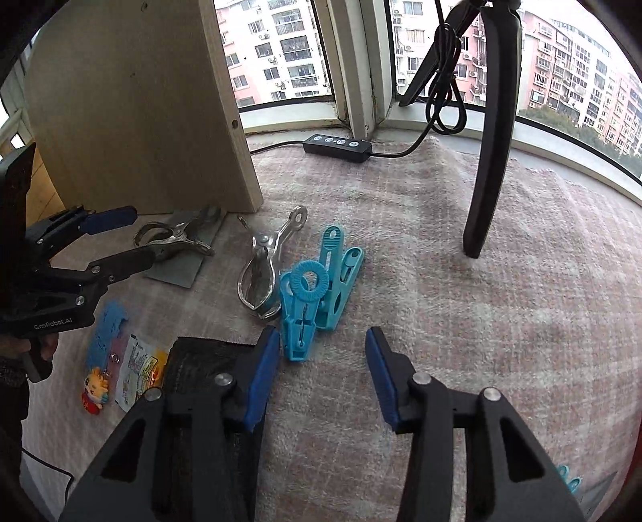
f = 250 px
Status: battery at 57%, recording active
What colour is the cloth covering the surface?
Greyish-pink plaid
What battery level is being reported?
57%
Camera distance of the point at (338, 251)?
It's 13.2 centimetres away.
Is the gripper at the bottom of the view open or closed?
The gripper is open, with its two jaws apart.
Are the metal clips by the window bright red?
No, they're silver
